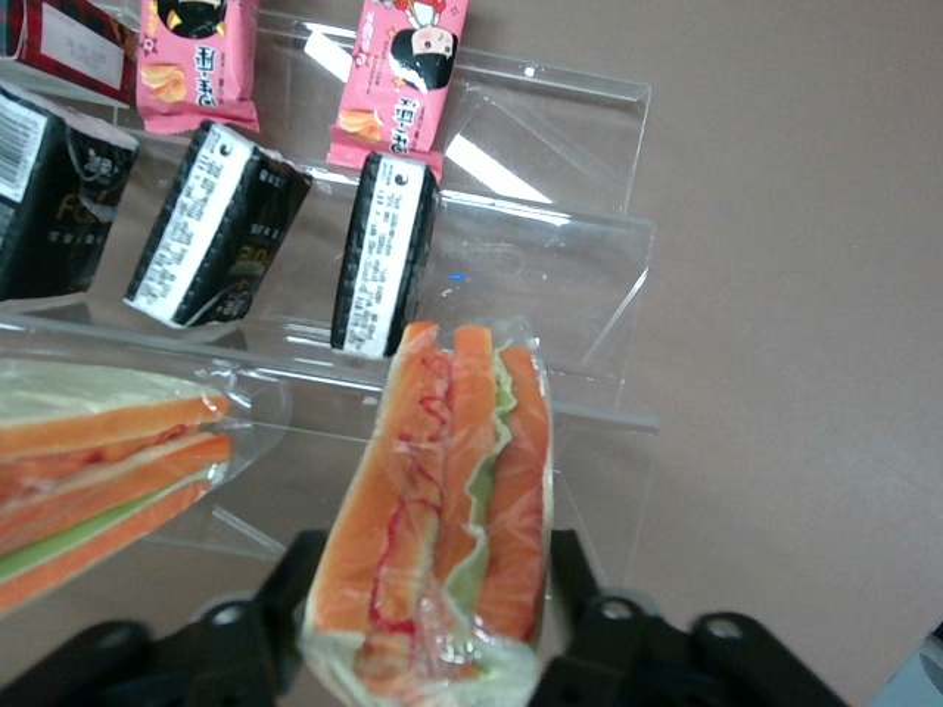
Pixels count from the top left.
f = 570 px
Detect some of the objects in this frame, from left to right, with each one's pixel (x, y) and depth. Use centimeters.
1. black snack package: [65, 173], 20.6 cm
2. red plaid box: [69, 49], 25.0 cm
3. pink snack package: [196, 61], 26.7 cm
4. black snack package: [232, 202], 20.2 cm
5. black snack package: [391, 224], 20.4 cm
6. pink snack package: [394, 96], 27.1 cm
7. clear acrylic display stand: [534, 226], 34.5 cm

